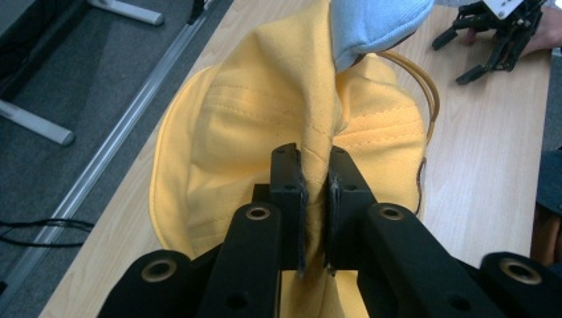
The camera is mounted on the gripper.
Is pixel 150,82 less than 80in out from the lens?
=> Yep.
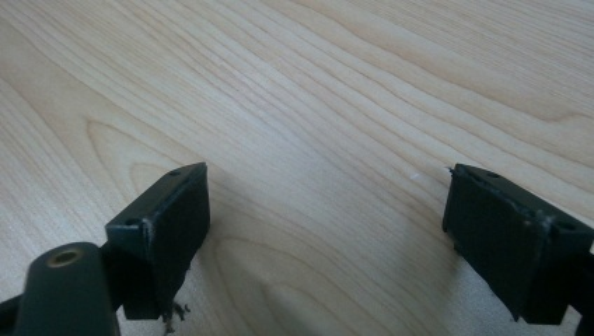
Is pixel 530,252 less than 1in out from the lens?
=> Nope.
